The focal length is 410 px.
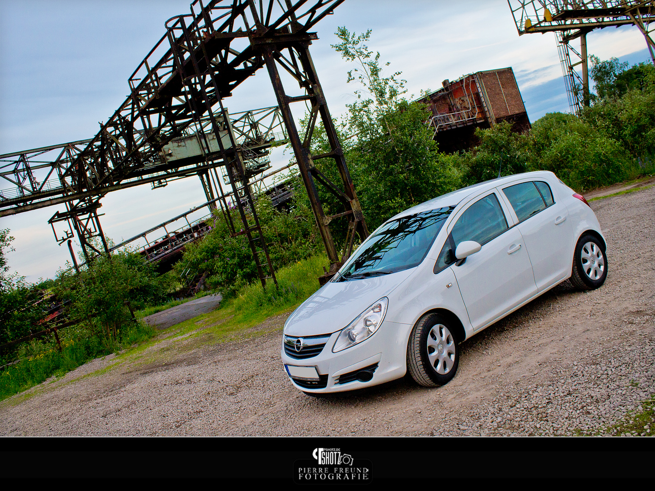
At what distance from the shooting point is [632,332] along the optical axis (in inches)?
144

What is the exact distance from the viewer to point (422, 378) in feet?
12.0

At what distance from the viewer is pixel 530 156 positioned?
14.5m

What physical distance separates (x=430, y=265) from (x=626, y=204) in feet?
26.3

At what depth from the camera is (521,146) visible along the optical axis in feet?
49.4

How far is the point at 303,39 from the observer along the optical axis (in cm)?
877

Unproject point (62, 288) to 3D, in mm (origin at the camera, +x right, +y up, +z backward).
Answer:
(-7322, -1202, -11422)

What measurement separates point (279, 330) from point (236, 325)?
247cm

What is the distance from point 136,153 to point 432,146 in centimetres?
1246

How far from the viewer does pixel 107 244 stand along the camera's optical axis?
2044 centimetres

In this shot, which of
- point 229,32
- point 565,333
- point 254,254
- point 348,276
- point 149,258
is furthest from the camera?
point 149,258

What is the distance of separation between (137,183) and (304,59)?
1422 centimetres

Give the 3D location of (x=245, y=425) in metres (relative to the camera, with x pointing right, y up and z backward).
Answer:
(-0.81, -1.80, -4.11)

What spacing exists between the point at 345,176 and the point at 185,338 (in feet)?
19.3

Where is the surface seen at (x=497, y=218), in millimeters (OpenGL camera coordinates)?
(1885, 295, -4578)

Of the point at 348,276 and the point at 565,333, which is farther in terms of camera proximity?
the point at 348,276

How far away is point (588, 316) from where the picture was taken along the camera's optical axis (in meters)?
4.32

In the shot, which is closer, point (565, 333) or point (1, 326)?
point (565, 333)

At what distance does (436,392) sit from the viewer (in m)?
3.67

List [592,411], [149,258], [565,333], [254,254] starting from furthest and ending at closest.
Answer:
[149,258] → [254,254] → [565,333] → [592,411]

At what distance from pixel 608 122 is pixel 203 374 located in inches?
584

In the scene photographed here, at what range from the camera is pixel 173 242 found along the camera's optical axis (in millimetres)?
28891

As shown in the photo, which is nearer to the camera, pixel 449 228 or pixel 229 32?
pixel 449 228
